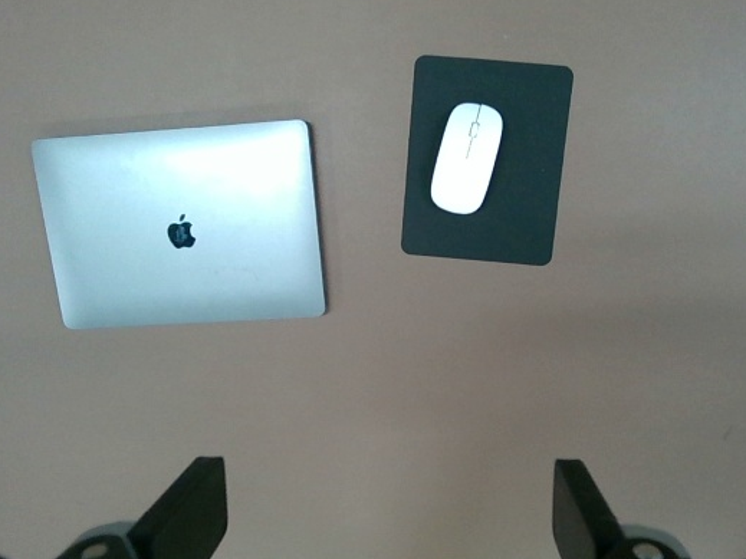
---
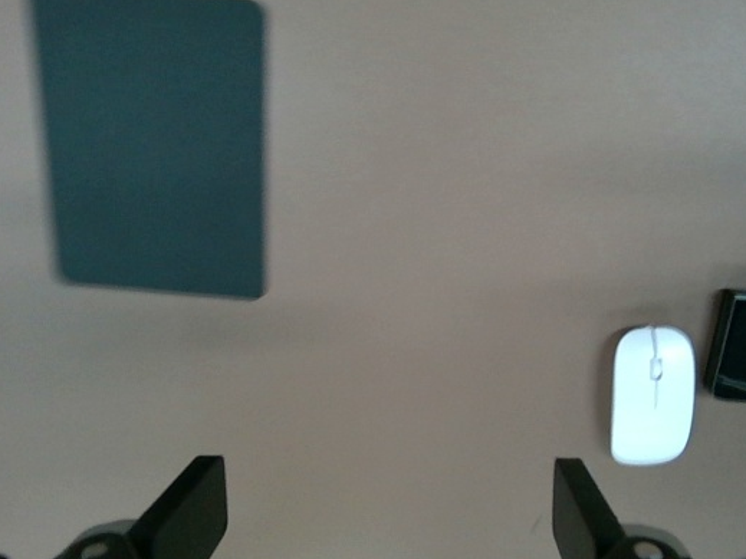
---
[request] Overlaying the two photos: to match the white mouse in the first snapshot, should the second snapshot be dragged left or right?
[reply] left
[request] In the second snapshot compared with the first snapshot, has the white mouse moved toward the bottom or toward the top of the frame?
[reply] toward the bottom
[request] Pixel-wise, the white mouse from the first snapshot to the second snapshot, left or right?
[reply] right
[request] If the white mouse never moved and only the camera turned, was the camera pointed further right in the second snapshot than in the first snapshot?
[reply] no
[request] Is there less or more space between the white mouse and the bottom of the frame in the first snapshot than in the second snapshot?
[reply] more
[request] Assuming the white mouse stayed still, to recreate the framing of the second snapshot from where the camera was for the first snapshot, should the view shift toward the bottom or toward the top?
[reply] toward the top
